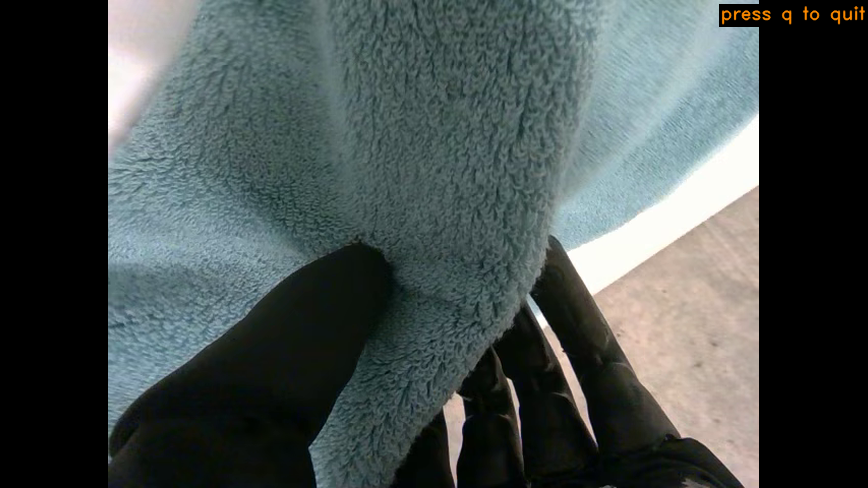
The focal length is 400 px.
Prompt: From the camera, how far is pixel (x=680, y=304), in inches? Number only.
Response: 23.8

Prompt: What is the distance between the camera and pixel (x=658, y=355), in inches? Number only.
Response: 24.5

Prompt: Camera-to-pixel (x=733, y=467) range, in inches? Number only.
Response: 21.8

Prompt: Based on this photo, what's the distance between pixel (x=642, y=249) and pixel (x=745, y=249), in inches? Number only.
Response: 5.1

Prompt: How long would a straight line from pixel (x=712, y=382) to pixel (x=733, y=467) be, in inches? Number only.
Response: 4.4

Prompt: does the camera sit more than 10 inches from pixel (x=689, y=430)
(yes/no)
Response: yes

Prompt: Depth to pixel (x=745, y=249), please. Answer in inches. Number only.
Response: 21.7

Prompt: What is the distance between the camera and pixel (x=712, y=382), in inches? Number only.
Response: 22.5

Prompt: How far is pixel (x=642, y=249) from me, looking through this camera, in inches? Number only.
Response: 23.4

